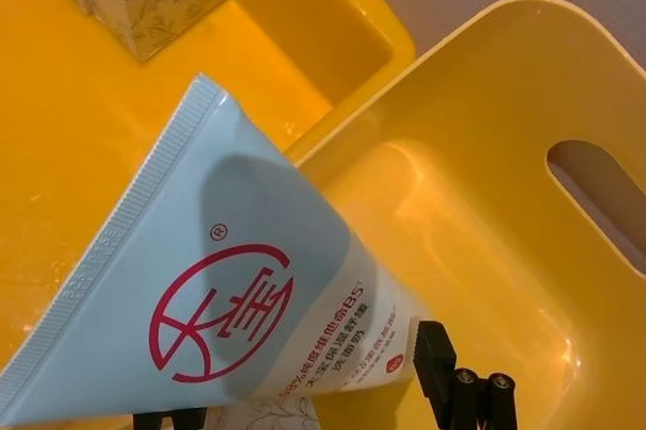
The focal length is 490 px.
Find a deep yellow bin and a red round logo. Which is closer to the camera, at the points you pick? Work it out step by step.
Deep yellow bin: pixel (27, 117), depth ≈ 22.9 cm
Red round logo: pixel (224, 306), depth ≈ 11.3 cm
Depths: 11.3 < 22.9
Closer to the camera: red round logo
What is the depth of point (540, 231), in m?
0.24
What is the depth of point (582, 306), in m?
0.26
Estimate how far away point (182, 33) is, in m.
0.25
